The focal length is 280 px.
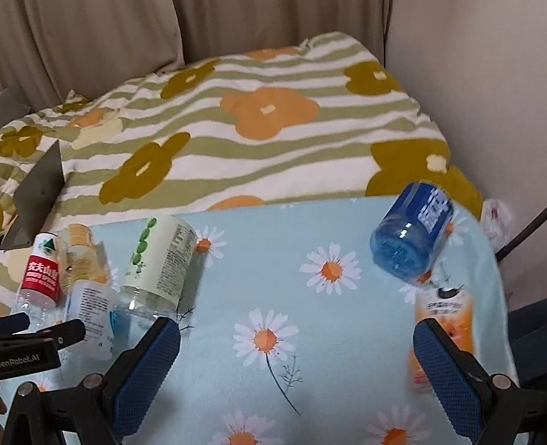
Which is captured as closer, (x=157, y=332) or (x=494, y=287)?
(x=157, y=332)

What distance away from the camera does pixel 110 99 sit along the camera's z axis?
107.4 cm

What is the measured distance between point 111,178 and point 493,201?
3.630 feet

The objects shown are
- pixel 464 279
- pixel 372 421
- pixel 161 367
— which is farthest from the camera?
pixel 464 279

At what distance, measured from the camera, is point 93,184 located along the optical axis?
0.748 m

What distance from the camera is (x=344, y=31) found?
3.887 ft

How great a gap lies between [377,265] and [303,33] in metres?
1.419

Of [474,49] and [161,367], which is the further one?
[474,49]

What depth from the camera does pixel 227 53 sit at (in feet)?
4.073

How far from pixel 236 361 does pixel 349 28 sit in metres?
1.523

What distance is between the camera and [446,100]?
30.04 inches

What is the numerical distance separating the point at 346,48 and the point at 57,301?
1.244 metres

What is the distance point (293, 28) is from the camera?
47.45 inches

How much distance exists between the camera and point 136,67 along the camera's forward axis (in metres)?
1.174

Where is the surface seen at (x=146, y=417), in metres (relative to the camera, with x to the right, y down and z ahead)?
(-0.132, 0.190, 0.209)

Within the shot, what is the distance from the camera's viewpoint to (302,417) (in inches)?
7.89

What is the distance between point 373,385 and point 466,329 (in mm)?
96

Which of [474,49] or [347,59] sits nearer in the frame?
[474,49]

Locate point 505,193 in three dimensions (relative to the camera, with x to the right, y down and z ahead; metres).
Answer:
(0.608, -0.090, 0.549)

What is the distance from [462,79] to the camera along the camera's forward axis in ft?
2.109

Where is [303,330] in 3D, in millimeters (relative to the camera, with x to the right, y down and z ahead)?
(27, 102, 250)

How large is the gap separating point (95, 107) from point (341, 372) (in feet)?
4.705

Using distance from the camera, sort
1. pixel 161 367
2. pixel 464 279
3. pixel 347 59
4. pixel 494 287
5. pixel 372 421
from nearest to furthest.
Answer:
pixel 161 367 → pixel 372 421 → pixel 494 287 → pixel 464 279 → pixel 347 59
